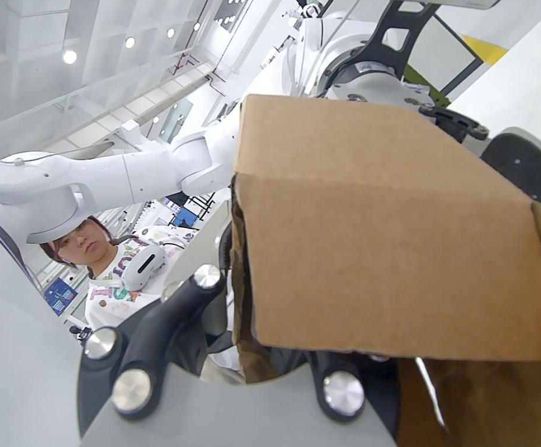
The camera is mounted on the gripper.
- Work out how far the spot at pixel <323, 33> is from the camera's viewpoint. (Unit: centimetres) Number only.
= 25.9
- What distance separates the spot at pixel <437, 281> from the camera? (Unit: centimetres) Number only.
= 6.9
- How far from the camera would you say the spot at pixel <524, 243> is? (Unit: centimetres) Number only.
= 7.0
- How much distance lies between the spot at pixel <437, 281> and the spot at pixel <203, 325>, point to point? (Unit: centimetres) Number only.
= 6.3
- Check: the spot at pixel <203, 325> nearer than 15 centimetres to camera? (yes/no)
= yes
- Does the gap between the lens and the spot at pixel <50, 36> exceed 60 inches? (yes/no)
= yes
